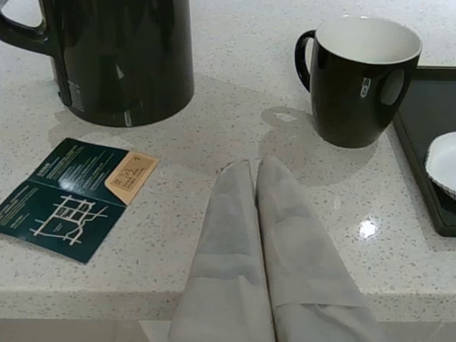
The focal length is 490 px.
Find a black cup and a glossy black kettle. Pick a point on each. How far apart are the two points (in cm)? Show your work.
Black cup: pixel (363, 77), depth ~ 40.0 cm
Glossy black kettle: pixel (117, 16), depth ~ 42.2 cm
Gap in the image plane ~ 21.3 cm
Depth gap = 42.2 - 40.0 = 2.2 cm
Total distance = sqrt(gap in the image plane**2 + depth gap**2) = sqrt(21.3**2 + 2.2**2) = 21.4 cm
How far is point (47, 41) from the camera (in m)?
0.448
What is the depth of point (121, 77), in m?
0.457
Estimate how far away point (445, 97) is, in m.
0.520
